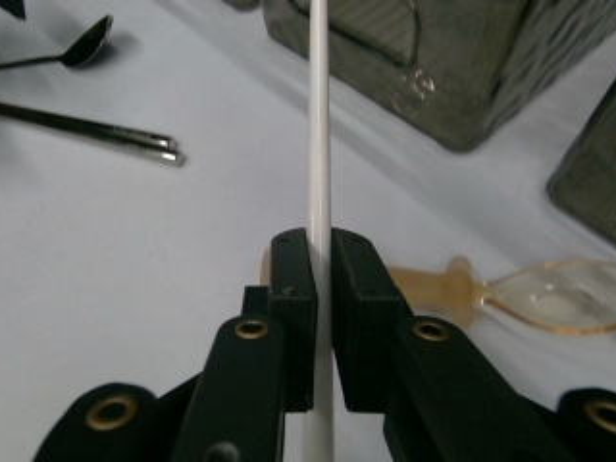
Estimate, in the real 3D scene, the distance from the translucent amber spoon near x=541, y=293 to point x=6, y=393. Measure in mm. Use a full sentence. Measured point to point, the translucent amber spoon near x=541, y=293 and point x=6, y=393 are 214 mm apart.
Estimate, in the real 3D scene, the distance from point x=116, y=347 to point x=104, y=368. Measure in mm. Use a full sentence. Measured point to point, point x=116, y=347 and point x=104, y=368 are 9 mm apart.
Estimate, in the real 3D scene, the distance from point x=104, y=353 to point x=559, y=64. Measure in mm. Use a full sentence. Measured point to point, point x=104, y=353 and point x=559, y=64 are 237 mm apart.
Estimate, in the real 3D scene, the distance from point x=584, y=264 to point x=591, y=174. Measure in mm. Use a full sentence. Measured point to point, point x=584, y=264 and point x=591, y=174 are 33 mm apart.
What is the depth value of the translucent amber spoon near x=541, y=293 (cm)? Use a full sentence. The camera sees the translucent amber spoon near x=541, y=293 at a depth of 15.7 cm.
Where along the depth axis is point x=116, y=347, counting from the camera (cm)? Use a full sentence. Point x=116, y=347 appears at a camera distance of 16.8 cm.
